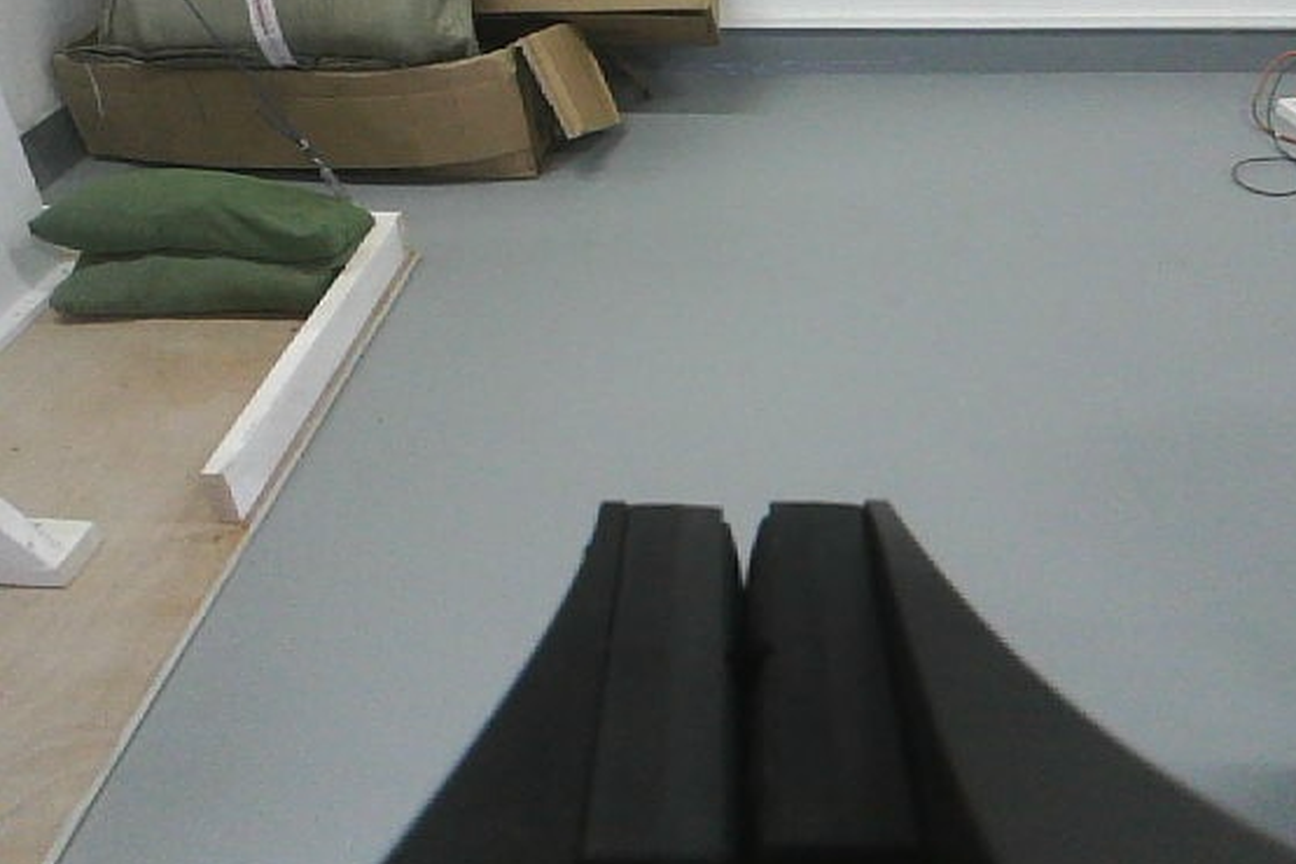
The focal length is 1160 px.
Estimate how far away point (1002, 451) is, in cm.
152.3
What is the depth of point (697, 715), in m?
0.100
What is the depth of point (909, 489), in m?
1.464
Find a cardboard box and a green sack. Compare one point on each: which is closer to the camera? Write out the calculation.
Cardboard box: pixel (477, 117), depth ≈ 214.8 cm
Green sack: pixel (141, 211), depth ≈ 176.1 cm
Depths: 176.1 < 214.8
Closer to the camera: green sack
